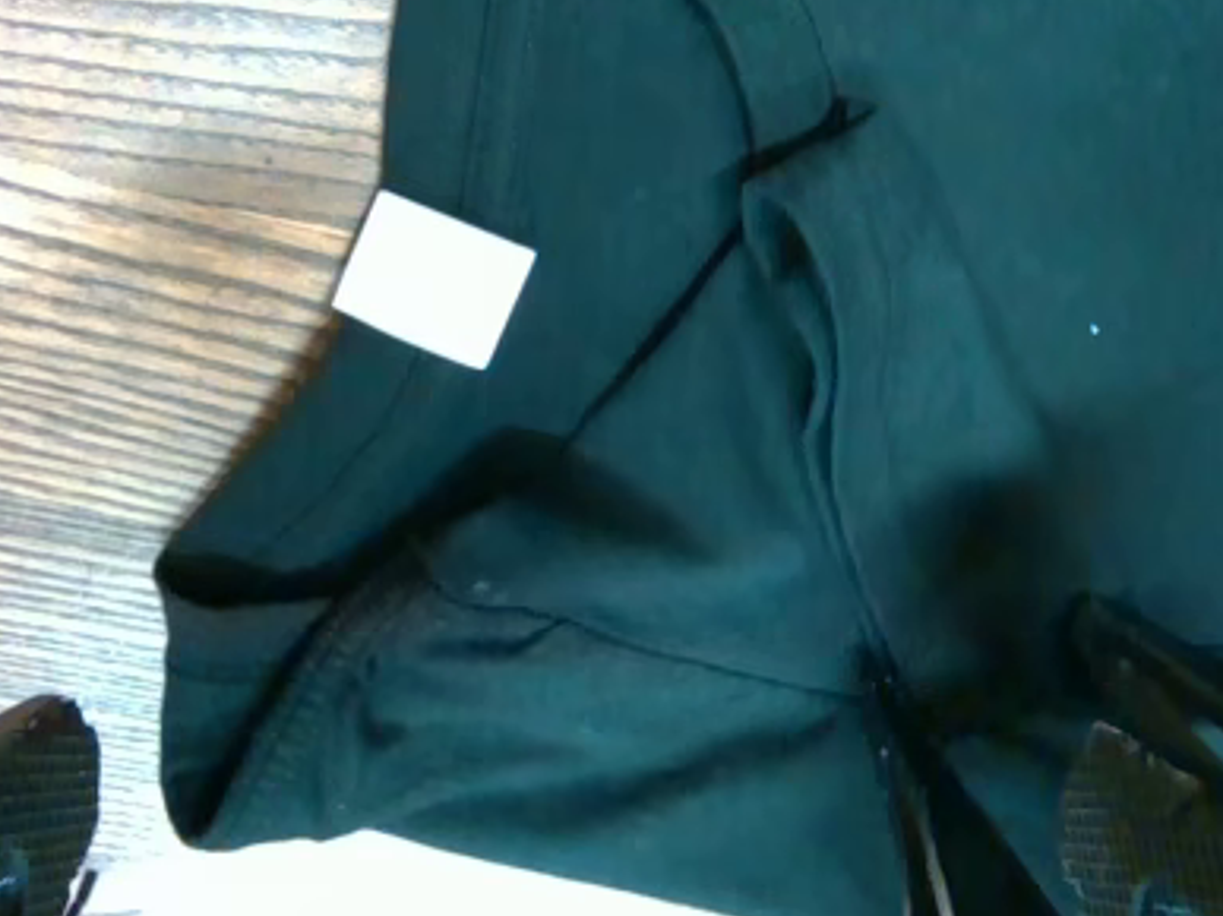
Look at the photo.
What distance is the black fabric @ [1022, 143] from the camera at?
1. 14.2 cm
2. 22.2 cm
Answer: 2.
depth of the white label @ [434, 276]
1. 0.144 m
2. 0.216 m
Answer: 2.
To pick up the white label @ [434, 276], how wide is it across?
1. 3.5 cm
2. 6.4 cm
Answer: 1.
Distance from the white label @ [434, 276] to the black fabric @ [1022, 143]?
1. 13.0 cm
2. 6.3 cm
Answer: 1.
